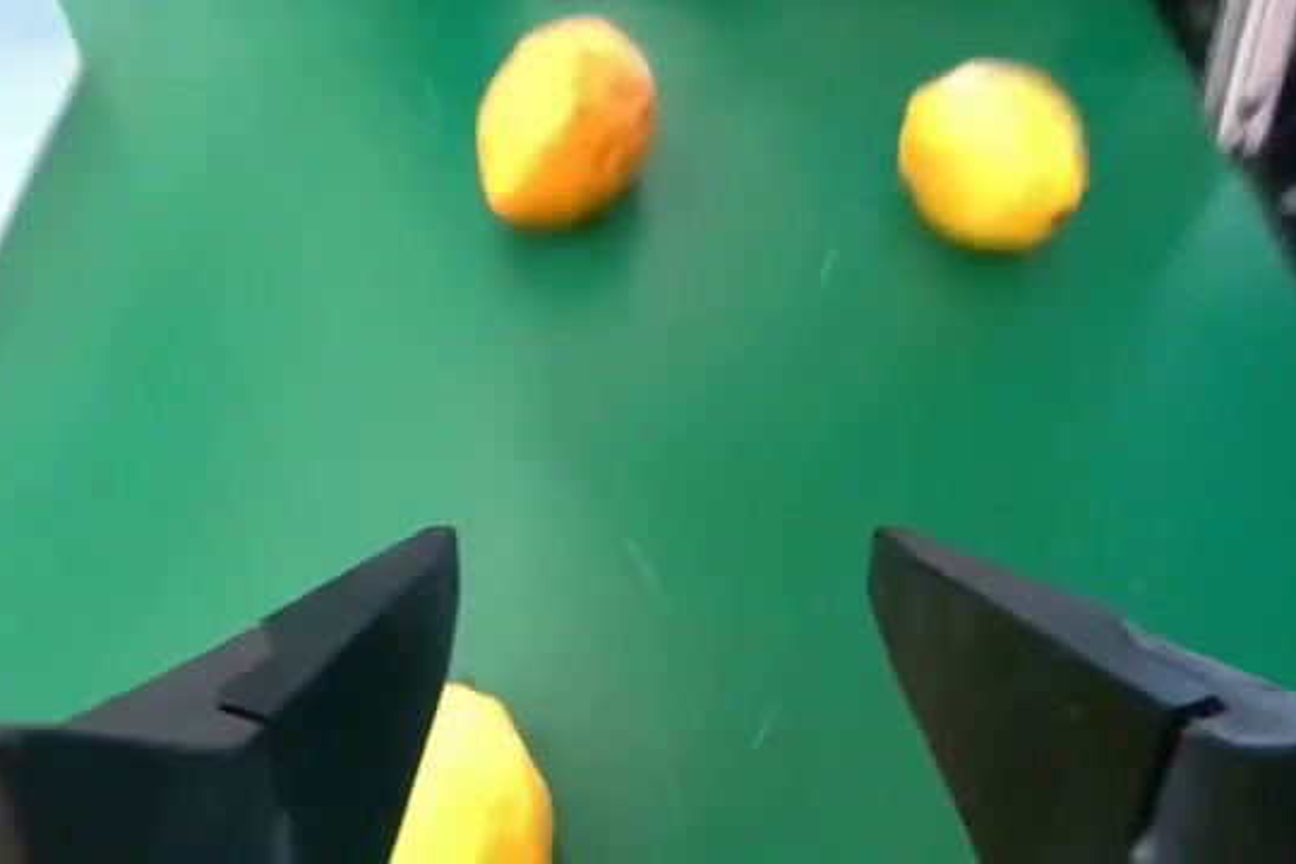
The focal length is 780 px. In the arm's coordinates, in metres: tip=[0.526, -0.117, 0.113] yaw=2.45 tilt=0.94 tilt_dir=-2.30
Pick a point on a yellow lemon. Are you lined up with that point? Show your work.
Yellow lemon: at (992, 142)
Where the gripper would land, going straight down: (617, 746)
Error right in the image: about 0.127 m
Error up in the image: about 0.185 m
Image right, in the arm's axes = (cos(yaw), sin(yaw)) = (cos(2.45), sin(2.45)) = (-0.770, 0.638)
Image up, in the arm's axes = (-sin(yaw), cos(yaw)) = (-0.638, -0.770)
Move = error right * image right + error up * image up = 0.127 * (-0.770, 0.638) + 0.185 * (-0.638, -0.770) = (-0.216, -0.061) m
New position = tip + move = (0.526, -0.117) + (-0.216, -0.061) = (0.310, -0.178) m
Distance to move = sqrt((-0.216)^2 + (-0.061)^2) = 0.224 m
Lined up (within 0.02 m)? 0.224 >= 0.02, so no
